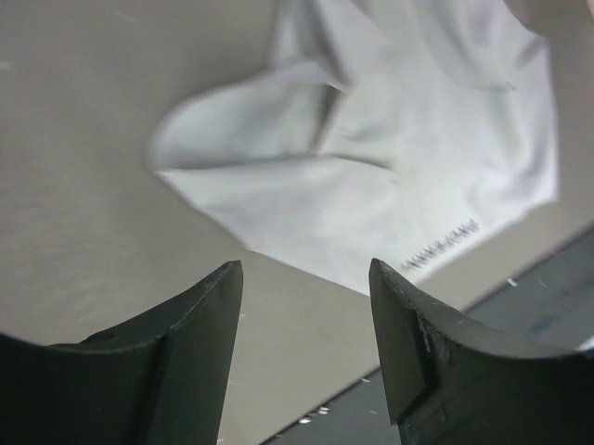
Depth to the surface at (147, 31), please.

18.2 cm

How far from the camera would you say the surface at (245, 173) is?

21.4 cm

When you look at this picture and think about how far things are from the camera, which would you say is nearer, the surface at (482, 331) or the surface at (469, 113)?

The surface at (482, 331)

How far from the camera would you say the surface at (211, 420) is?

10.4 cm

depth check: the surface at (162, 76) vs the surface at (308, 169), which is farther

The surface at (308, 169)

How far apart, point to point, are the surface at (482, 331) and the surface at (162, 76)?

18.7 cm

